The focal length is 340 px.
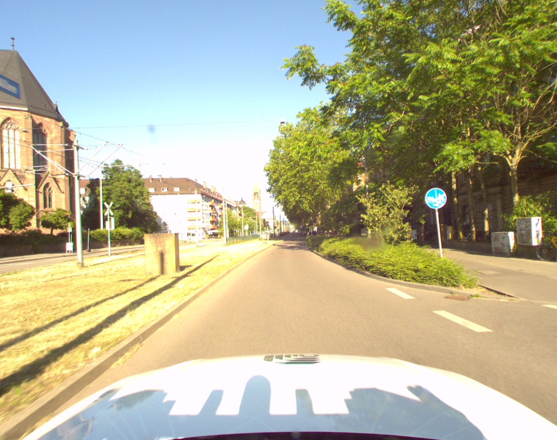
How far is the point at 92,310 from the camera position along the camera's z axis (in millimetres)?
6826

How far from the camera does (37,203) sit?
50585 millimetres

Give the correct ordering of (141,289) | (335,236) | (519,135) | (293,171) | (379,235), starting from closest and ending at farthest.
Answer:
(141,289)
(379,235)
(519,135)
(335,236)
(293,171)

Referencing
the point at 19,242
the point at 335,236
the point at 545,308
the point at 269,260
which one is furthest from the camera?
the point at 19,242

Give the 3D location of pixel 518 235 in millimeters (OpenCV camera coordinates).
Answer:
(9376, 591, 13065)

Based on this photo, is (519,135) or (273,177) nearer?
(519,135)

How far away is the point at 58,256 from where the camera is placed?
40.0 meters

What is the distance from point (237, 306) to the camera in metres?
7.24

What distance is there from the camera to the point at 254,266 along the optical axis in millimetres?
16044

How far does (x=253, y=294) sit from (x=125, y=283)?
5.78 meters

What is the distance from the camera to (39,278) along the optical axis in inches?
632

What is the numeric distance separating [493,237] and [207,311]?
13.9m

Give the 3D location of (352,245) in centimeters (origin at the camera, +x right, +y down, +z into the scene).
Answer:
(318, 107, 1446)

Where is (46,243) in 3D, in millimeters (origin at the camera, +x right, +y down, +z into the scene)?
(-28167, 2837, 42083)

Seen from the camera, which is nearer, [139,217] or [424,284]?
[424,284]

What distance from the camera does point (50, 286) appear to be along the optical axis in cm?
1272

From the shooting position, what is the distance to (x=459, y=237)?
19843mm

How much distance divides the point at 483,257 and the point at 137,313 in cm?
1400

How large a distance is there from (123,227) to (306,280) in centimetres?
6844

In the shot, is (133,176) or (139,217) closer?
(133,176)

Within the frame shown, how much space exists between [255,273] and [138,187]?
6577cm

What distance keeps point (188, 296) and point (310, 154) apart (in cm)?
1310

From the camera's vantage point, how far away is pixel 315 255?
23202 mm
